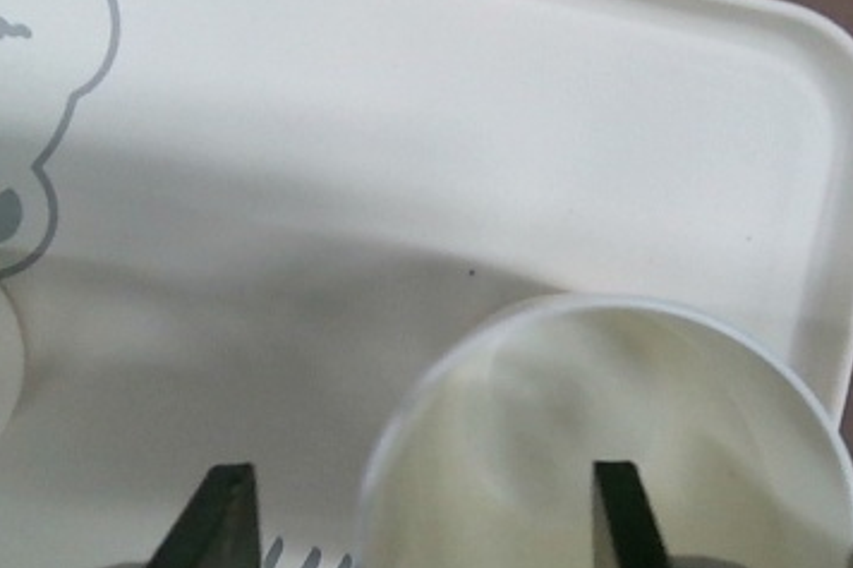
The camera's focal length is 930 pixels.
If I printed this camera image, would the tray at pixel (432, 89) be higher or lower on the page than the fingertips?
higher
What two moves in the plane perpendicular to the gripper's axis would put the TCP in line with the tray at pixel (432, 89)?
left 0.001 m, then up 0.070 m
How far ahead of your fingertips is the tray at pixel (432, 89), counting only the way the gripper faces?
0.068 m
